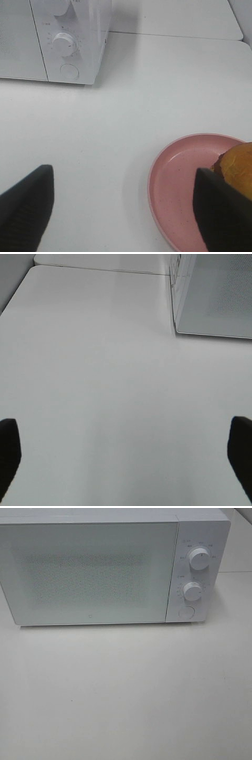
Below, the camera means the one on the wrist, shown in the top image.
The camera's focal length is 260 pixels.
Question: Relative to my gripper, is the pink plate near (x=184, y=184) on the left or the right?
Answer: right

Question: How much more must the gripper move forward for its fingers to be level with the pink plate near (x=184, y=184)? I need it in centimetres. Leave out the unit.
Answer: 22.2

